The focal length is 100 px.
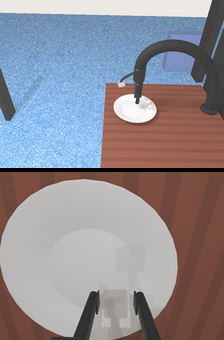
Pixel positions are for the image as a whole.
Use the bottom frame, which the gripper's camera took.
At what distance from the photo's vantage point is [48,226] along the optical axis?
0.453ft

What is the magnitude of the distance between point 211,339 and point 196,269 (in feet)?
0.558

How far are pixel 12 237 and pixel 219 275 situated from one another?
1.022ft

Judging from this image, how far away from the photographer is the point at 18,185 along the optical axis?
5.26 inches

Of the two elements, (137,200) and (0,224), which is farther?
(0,224)

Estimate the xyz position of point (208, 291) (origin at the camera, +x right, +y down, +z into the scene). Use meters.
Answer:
(0.166, 0.061, 0.180)

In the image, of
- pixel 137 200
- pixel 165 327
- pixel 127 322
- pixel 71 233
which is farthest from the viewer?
pixel 165 327

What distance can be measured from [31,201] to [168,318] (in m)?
0.282

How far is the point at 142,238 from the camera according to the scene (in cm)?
14.1

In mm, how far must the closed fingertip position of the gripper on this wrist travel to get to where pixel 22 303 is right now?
150

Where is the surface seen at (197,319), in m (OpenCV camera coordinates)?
(0.164, 0.121, 0.199)

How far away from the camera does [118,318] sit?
18.3 cm

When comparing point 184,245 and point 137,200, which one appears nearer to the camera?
point 137,200

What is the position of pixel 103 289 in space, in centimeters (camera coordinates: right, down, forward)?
(-1.4, 5.6, 17.5)

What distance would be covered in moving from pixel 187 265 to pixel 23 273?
0.828ft

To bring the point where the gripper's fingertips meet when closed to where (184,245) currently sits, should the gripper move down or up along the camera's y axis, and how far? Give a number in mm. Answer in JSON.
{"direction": "up", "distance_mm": 69}

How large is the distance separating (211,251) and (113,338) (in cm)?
21.4

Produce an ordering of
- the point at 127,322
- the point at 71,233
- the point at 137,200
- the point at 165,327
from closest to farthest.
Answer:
the point at 137,200, the point at 71,233, the point at 127,322, the point at 165,327

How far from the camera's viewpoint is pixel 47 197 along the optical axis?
11.9cm

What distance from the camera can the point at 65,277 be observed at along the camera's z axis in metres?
0.169

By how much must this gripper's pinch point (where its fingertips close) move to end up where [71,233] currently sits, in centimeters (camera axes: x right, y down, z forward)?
(-6.4, -8.4, 1.5)

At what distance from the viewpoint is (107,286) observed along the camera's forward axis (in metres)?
0.173

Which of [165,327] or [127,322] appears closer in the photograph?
[127,322]

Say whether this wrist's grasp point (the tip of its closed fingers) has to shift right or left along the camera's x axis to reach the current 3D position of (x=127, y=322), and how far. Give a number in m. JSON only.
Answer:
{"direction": "right", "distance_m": 0.022}

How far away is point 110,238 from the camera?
0.490 ft

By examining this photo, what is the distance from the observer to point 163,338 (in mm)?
214

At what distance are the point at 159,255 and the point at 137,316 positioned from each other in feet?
0.358
